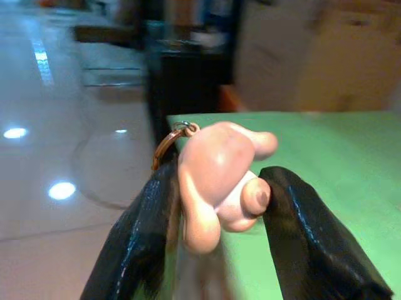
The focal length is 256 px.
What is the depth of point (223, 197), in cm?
8.4
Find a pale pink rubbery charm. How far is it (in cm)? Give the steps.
Position in the image: (219, 182)
Edge pixels: (213, 248), (232, 123)
Size in pixels = √((232 − 213)² + (248 − 123)²) = 126 px
Actual size ≈ 4.4 cm
Distance = focal length × actual size ÷ size in pixels = 256 × 4.4 ÷ 126 = 8.9 cm
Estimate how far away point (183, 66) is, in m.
0.86
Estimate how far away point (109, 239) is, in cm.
6.5
